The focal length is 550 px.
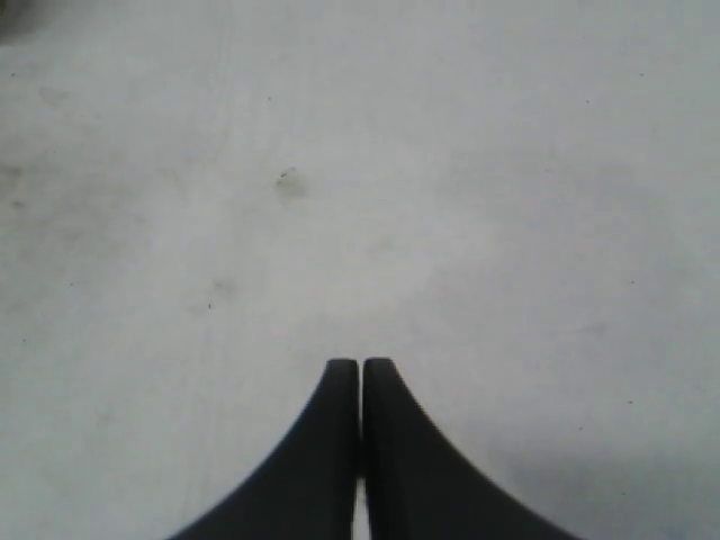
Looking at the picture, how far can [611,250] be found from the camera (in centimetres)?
26.5

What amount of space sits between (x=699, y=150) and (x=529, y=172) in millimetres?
94

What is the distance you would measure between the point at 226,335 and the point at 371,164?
4.46 inches

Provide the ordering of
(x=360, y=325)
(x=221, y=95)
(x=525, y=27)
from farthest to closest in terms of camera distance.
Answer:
1. (x=525, y=27)
2. (x=221, y=95)
3. (x=360, y=325)

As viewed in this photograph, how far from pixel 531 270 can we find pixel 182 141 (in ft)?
0.62

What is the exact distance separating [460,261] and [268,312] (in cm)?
9.2

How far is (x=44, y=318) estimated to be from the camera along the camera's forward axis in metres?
0.24

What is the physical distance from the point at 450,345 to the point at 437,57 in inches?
6.86

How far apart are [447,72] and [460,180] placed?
75 millimetres

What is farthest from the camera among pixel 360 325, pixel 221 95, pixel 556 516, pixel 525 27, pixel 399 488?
pixel 525 27

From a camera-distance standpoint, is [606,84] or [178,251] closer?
[178,251]

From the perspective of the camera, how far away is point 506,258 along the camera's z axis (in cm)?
26.1

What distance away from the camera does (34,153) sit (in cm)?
28.5

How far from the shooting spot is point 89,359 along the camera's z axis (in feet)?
0.77

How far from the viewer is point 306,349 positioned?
0.782 ft

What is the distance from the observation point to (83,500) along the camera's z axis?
0.686 feet

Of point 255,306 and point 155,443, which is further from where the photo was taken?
point 255,306

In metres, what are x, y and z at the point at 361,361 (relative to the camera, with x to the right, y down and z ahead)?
(0.000, 0.051, 0.236)

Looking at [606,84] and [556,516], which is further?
[606,84]

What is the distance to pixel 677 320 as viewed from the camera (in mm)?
248

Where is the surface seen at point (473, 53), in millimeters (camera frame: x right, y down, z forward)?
(66, -112, 325)

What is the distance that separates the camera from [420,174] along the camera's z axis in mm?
284

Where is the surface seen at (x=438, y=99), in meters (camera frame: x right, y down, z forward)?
(0.043, -0.081, 0.308)
